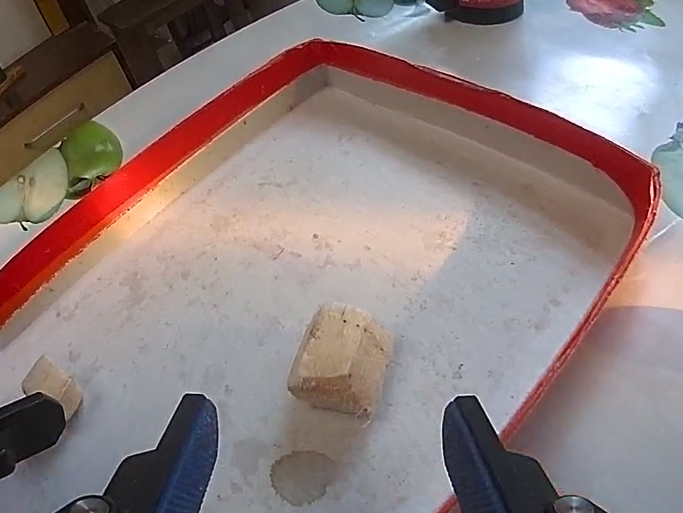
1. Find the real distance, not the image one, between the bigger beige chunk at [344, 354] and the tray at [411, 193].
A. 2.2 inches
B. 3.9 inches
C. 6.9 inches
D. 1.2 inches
B. 3.9 inches
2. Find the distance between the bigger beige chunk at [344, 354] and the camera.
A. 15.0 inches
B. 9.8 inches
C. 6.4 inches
C. 6.4 inches
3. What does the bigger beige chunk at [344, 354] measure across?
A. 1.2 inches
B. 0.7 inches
A. 1.2 inches
